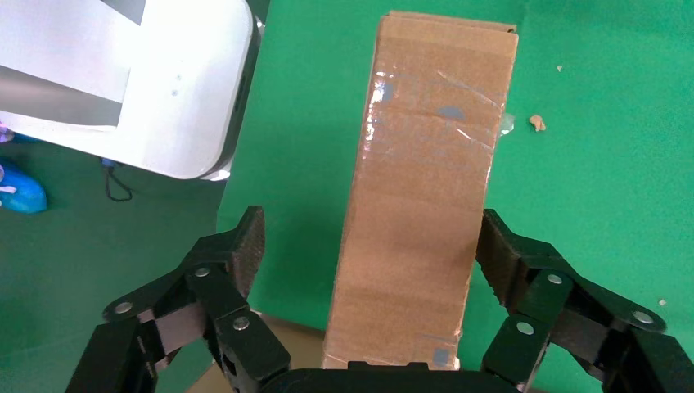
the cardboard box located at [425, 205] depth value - 12.2 cm
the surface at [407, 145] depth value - 12.0 cm
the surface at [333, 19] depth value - 39.2 cm
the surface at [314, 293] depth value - 39.5 cm
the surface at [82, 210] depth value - 136.4 cm
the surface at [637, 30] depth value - 34.3 cm
